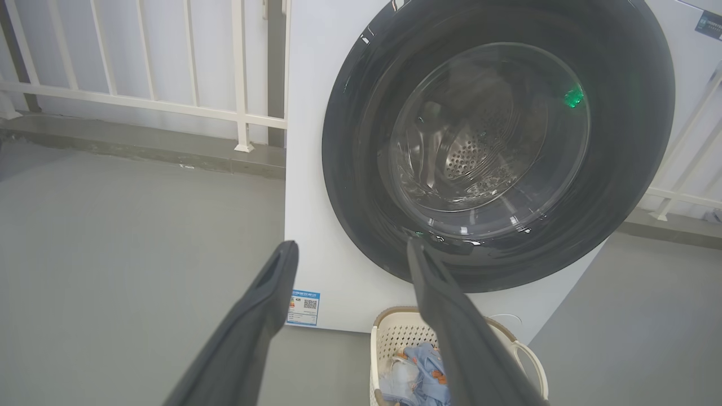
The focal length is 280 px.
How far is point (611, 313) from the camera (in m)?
0.81
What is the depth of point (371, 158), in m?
0.40
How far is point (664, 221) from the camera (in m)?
1.21
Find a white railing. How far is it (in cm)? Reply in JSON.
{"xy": [170, 107], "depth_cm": 109.2}
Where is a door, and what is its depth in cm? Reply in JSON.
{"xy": [361, 170], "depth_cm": 39.8}
